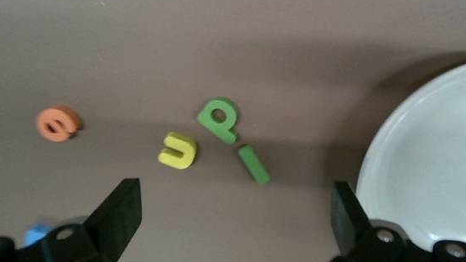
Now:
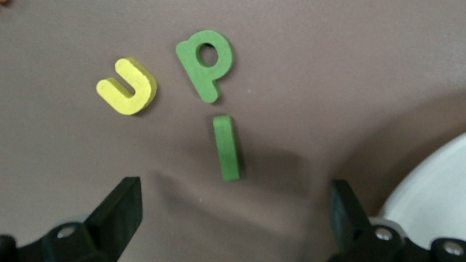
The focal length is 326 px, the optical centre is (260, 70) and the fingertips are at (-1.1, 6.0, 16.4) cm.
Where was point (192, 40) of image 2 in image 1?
[206, 110]
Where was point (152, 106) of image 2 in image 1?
[197, 156]
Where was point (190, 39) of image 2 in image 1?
[204, 110]
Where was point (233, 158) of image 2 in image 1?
[261, 169]
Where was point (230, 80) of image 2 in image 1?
[240, 123]
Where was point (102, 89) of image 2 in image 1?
[162, 159]
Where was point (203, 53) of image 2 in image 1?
[216, 115]
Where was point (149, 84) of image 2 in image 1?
[190, 145]
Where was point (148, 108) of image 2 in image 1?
[196, 158]
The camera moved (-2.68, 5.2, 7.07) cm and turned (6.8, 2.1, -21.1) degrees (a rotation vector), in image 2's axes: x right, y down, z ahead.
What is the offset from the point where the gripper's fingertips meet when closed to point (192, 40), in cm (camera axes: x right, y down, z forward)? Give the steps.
Same point in image 1: (206, 110)
Lens distortion: small
Corrected for the turn = (206, 110) rotated by (-6.8, -2.1, 21.1) degrees = (175, 124)
Shift in y = 124 - 40 = 84 px
Pixels from centre = 124 - 70 = 54 px
Depth = (focal length · move down - pixels from centre · move ahead) / shift = (326 · 5.2 - 54 · 7.07) / 84 = (1695.2 - 381.78) / 84 = 1313.42 / 84 = 15.6 cm
Right of the camera = (x - centre x) · depth / focal length = (192 - 260) · 15.6 / 326 = -3.3 cm
Down from the camera = (y - centre y) · depth / focal length = (40 - 70) · 15.6 / 326 = -1.4 cm
From the fingertips = (right, down, depth) - fingertips = (-3.3, -1.4, 15.6) - (-1.1, 6.0, 16.4) = (-2.2, -7.4, -0.8) cm
Between the fingers? no
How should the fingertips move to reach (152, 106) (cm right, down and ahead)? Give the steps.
Same point in image 1: (197, 156)
Lens distortion: small
Corrected for the turn = (197, 156) rotated by (-6.8, -2.1, 21.1) degrees = (147, 167)
Shift in y = 167 - 106 = 61 px
Pixels from centre = 167 - 70 = 97 px
Depth = (focal length · move down - pixels from centre · move ahead) / shift = (326 · 5.2 - 97 · 7.07) / 61 = (1695.2 - 685.79) / 61 = 1009.41 / 61 = 16.5 cm
Right of the camera = (x - centre x) · depth / focal length = (152 - 260) · 16.5 / 326 = -5.5 cm
Down from the camera = (y - centre y) · depth / focal length = (106 - 70) · 16.5 / 326 = 1.8 cm
From the fingertips = (right, down, depth) - fingertips = (-5.5, 1.8, 16.5) - (-1.1, 6.0, 16.4) = (-4.4, -4.2, 0.1) cm
Between the fingers? no
